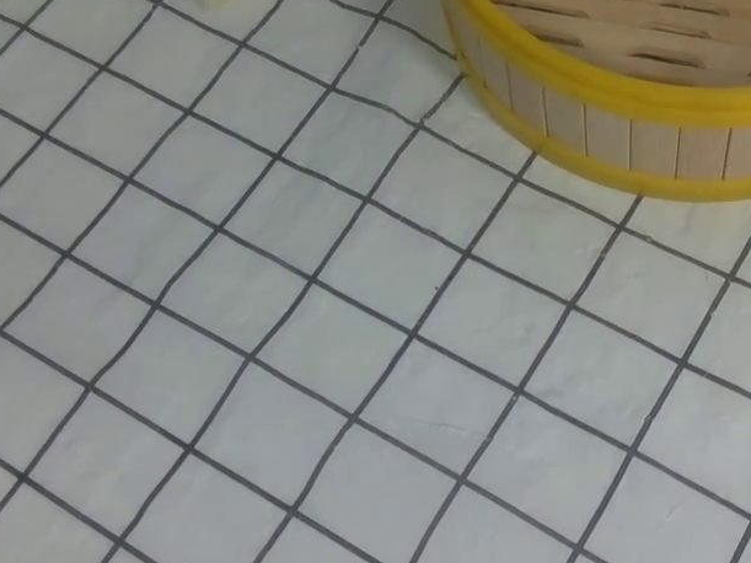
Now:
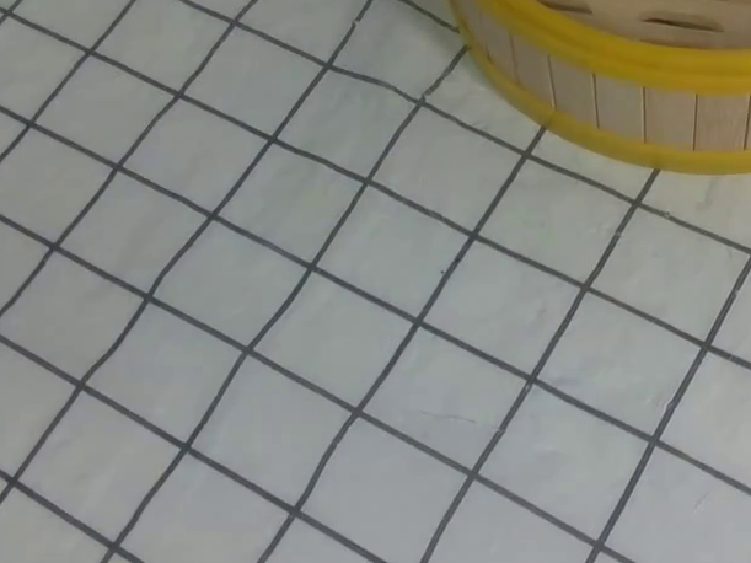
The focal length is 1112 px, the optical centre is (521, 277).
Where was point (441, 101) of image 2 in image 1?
[439, 125]
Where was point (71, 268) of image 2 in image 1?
[82, 275]
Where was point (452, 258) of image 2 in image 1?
[446, 275]
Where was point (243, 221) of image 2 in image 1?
[248, 235]
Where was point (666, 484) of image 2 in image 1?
[643, 492]
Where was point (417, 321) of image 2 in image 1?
[411, 333]
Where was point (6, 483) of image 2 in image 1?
[16, 479]
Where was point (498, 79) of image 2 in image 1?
[493, 106]
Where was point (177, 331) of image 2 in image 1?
[183, 337]
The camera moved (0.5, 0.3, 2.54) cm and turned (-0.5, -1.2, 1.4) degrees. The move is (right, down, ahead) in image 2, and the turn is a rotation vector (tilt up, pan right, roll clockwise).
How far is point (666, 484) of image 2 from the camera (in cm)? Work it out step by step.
In image 1: (643, 492)
Lens distortion: small
With the camera's turn undone = (643, 492) rotated by (0.5, 1.2, -1.4) degrees = (672, 479)
Shift in x = 672 − 666 = 6 px, too small to triangulate
Depth by eye ≈ 37.3 cm
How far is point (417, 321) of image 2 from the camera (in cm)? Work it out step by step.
In image 1: (411, 333)
Lens distortion: small
With the camera's turn undone = (411, 333) rotated by (0.5, 1.2, -1.4) degrees = (436, 326)
Shift in x = 436 − 417 = 19 px
Pixels from centre = 436 − 521 = -85 px
Depth = (focal length × move right − pixels from centre × move ahead) / shift = (1112 × 0.5 − (-85) × 2.54) / 19 = (556 − (-215.9)) / 19 = 771.9 / 19 = 40.6 cm
